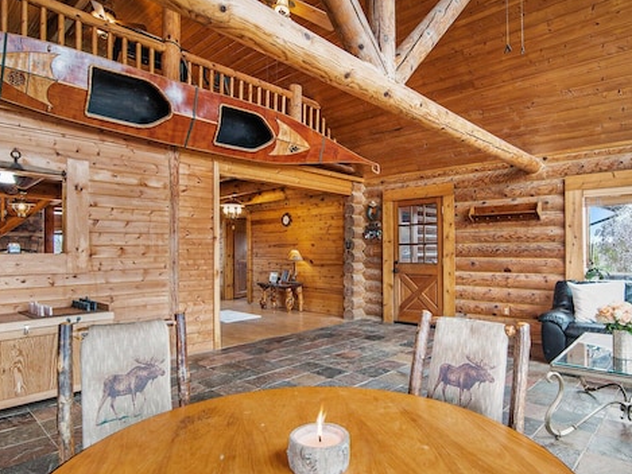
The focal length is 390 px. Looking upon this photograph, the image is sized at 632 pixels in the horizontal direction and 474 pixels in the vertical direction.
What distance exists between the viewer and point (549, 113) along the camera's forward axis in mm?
4705

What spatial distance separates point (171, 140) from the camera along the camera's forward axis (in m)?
4.28

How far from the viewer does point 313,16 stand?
3.88m

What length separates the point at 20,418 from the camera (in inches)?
121

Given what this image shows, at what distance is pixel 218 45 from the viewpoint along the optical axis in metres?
5.93

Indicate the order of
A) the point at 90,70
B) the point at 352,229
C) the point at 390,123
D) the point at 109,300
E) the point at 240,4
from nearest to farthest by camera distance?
the point at 240,4, the point at 90,70, the point at 109,300, the point at 390,123, the point at 352,229

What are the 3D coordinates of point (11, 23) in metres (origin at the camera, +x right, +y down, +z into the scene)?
(-4.55, -3.20, 6.30)

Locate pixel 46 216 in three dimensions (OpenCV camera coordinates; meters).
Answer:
(-3.52, -0.26, 5.42)

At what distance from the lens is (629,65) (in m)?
3.93

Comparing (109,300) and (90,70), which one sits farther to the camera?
(109,300)

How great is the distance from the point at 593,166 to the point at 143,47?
232 inches

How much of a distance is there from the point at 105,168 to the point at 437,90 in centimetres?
410

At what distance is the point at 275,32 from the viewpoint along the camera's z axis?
210 centimetres

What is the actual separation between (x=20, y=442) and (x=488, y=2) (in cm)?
556

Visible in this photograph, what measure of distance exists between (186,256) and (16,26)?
4.85 m

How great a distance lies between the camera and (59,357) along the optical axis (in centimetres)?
132

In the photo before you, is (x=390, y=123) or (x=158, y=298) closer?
(x=158, y=298)

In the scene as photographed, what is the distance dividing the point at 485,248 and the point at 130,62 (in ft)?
17.4

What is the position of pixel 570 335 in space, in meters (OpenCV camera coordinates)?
(2.73, 1.06, 4.02)

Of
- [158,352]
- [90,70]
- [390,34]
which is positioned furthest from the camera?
[90,70]

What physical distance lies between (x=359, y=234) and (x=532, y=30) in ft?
13.5

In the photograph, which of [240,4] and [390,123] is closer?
[240,4]

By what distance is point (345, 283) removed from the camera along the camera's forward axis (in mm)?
7249
